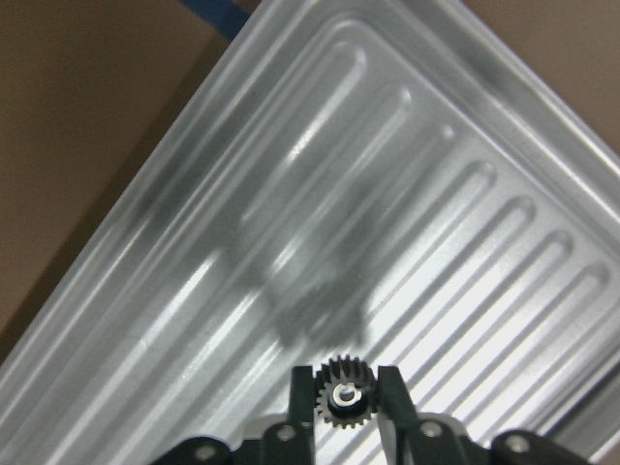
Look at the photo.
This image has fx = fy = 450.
From where the picture was taken, the spot at <318, 437> is about 11.1 centimetres away.
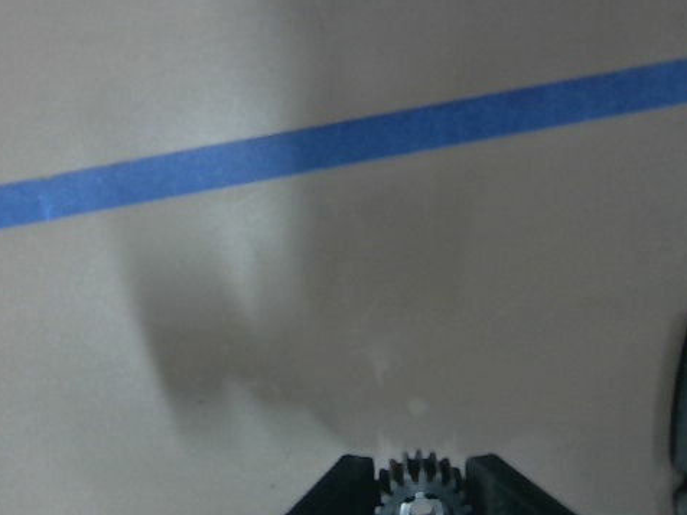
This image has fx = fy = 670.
From where the picture was taken, the spot at <647, 181> is about 15.6 centimetres away.
